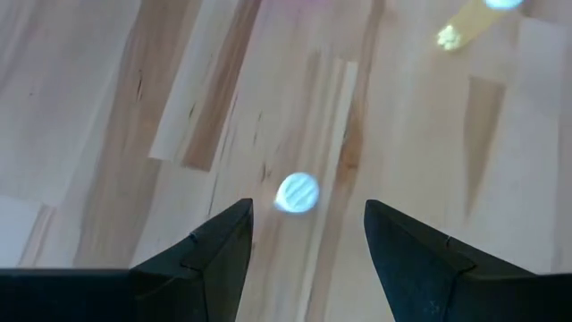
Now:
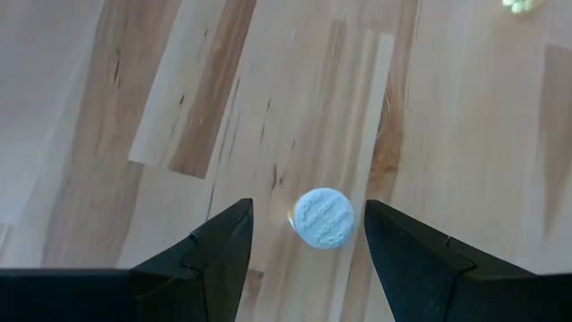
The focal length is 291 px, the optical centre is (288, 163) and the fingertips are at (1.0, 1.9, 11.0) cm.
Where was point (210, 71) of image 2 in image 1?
[214, 90]
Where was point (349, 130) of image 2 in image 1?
[322, 135]
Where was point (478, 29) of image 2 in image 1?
[420, 60]
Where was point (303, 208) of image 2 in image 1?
[286, 186]
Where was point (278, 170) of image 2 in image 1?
[266, 166]
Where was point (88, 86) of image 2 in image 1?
[116, 99]
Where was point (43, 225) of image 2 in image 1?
[79, 212]
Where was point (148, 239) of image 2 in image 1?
[164, 225]
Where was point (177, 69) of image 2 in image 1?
[187, 87]
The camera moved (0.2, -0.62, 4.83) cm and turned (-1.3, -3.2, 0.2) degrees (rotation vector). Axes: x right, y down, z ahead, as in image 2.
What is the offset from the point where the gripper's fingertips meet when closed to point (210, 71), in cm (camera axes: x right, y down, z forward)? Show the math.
In image 1: (214, 90)
Lens distortion: small
Without the rotation = (214, 90) rotated by (1.3, 3.2, -0.2) degrees = (230, 84)
Parallax in x = 230 - 210 = 20 px
Pixels from centre = 230 - 288 = -58 px
Depth = (focal length * move right - pixels from centre * move ahead) / parallax = (291 * 0.2 - (-58) * 4.83) / 20 = (58.2 - (-280.14)) / 20 = 338.34 / 20 = 16.9 cm
Right of the camera = (x - centre x) * depth / focal length = (210 - 288) * 16.9 / 291 = -4.5 cm
Down from the camera = (y - centre y) * depth / focal length = (71 - 163) * 16.9 / 291 = -5.3 cm
From the fingertips = (right, down, depth) - fingertips = (-4.5, -5.3, 16.9) - (1.0, 1.9, 11.0) = (-5.5, -7.2, 5.9) cm
Between the fingers? no
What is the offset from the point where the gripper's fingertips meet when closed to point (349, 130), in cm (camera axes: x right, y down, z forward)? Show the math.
In image 1: (322, 135)
Lens distortion: small, but the point shifts too little to triangulate reliably
Estimated depth ~ 16.8 cm
Right of the camera = (x - centre x) * depth / focal length = (349 - 288) * 16.8 / 291 = 3.5 cm
Down from the camera = (y - centre y) * depth / focal length = (130 - 163) * 16.8 / 291 = -1.9 cm
From the fingertips = (right, down, depth) - fingertips = (3.5, -1.9, 16.8) - (1.0, 1.9, 11.0) = (2.5, -3.8, 5.8) cm
Between the fingers? no
